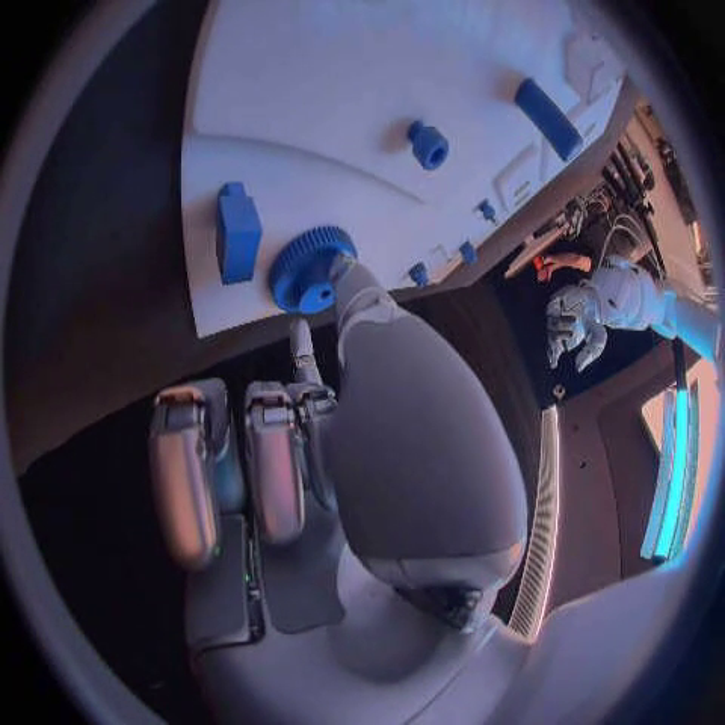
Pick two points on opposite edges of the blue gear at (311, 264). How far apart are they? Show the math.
Physical size: about 5.4 cm
Opposite edges: (287, 313), (331, 225)
Size in the image = sqrt((331 - 287)^2 + (313 - 225)^2) = 98 px
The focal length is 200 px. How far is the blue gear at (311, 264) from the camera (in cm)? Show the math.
Distance = focal length * physical size / size in the image = 200 * 5.4 / 98 = 11.0 cm
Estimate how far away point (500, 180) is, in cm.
13.2
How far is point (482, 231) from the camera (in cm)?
24.4
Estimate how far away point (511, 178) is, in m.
0.130
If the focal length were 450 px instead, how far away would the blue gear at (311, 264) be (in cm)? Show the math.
Distance = focal length * physical size / size in the image = 450 * 5.4 / 98 = 24.8 cm
